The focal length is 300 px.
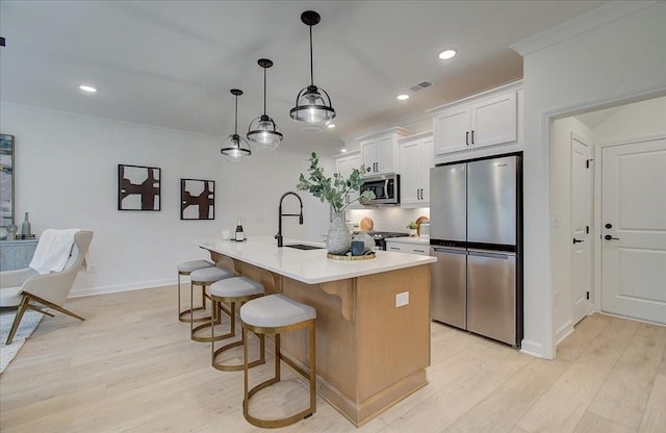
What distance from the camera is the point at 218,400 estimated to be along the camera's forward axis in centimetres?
205

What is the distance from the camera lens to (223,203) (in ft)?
19.3

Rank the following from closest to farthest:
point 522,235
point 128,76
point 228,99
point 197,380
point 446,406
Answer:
point 446,406, point 197,380, point 522,235, point 128,76, point 228,99

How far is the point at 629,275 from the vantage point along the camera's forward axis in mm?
3455

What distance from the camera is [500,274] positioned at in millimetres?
2826

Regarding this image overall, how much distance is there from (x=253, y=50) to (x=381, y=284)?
2331 mm

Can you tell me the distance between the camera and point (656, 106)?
3270 mm

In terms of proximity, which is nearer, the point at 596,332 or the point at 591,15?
the point at 591,15

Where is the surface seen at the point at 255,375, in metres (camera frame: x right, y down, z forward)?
(-0.61, 1.24, 2.38)

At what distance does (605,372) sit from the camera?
233cm

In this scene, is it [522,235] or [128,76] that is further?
[128,76]

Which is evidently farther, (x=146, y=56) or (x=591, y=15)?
(x=146, y=56)

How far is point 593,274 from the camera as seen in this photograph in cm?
369

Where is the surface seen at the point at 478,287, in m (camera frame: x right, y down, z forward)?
(1.44, 0.70, 3.00)

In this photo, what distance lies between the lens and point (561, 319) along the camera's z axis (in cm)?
295

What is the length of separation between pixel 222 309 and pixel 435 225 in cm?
282

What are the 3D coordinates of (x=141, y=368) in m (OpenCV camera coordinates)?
(-1.56, 1.24, 2.46)

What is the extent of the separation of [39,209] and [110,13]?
3540 mm

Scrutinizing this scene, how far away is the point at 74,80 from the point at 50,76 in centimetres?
20

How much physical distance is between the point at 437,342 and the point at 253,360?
1.71 metres

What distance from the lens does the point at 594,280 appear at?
3691mm

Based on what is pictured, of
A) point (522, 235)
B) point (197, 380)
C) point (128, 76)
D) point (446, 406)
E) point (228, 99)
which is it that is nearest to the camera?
point (446, 406)

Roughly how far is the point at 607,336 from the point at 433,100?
320 cm
